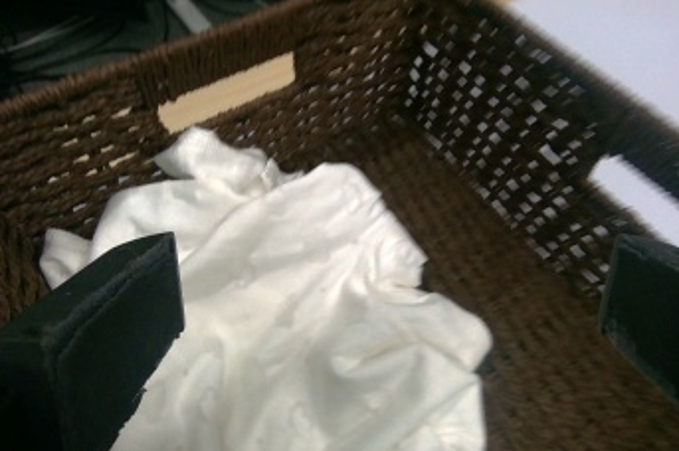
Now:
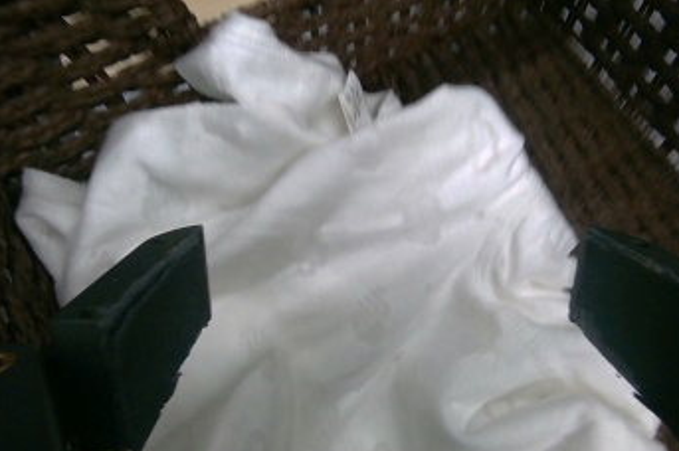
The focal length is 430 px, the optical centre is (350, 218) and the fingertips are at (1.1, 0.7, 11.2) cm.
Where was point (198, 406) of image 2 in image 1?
[169, 376]
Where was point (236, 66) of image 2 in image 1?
[194, 157]
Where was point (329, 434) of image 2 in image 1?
[262, 391]
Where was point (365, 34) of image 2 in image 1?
[280, 136]
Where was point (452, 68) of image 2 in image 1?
[345, 154]
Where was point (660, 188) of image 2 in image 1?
[488, 225]
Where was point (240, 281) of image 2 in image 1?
[198, 293]
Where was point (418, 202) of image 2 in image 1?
[312, 235]
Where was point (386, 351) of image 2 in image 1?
[299, 336]
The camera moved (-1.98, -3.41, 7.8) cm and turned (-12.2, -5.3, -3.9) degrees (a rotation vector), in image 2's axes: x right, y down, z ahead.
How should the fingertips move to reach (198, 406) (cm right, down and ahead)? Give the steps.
Match in image 1: (169, 376)
Lens distortion: small
Corrected for the turn = (169, 376) rotated by (12.2, 5.3, 3.9) degrees = (215, 265)
Shift in y = 265 − 406 = -141 px
Pixels from centre = 265 − 218 = 47 px
Depth = (focal length × move down − pixels from centre × move ahead) / shift = (430 × (-3.41) − 47 × 7.8) / (-141) = (-1466.3 − 366.6) / (-141) = -1832.9 / (-141) = 13.0 cm
Right of the camera = (x − centre x) × depth / focal length = (198 − 350) × 13.0 / 430 = -4.6 cm
Down from the camera = (y − centre y) × depth / focal length = (406 − 218) × 13.0 / 430 = 5.7 cm
From the fingertips = (right, down, depth) − fingertips = (-4.6, 5.7, 13.0) − (1.1, 0.7, 11.2) = (-5.7, 5.0, 1.8) cm
Between the fingers? no
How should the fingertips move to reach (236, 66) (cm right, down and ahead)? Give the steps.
Match in image 1: (194, 157)
Lens distortion: small
Corrected for the turn = (194, 157) rotated by (12.2, 5.3, 3.9) degrees = (238, 53)
Shift in y = 53 − 66 = -13 px
Pixels from centre = 53 − 218 = -165 px
Depth = (focal length × move down − pixels from centre × move ahead) / shift = (430 × (-3.41) − (-165) × 7.8) / (-13) = (-1466.3 − (-1287)) / (-13) = -179.3 / (-13) = 13.8 cm
Right of the camera = (x − centre x) × depth / focal length = (236 − 350) × 13.8 / 430 = -3.7 cm
Down from the camera = (y − centre y) × depth / focal length = (66 − 218) × 13.8 / 430 = -4.9 cm
From the fingertips = (right, down, depth) − fingertips = (-3.7, -4.9, 13.8) − (1.1, 0.7, 11.2) = (-4.8, -5.6, 2.6) cm
Between the fingers? no
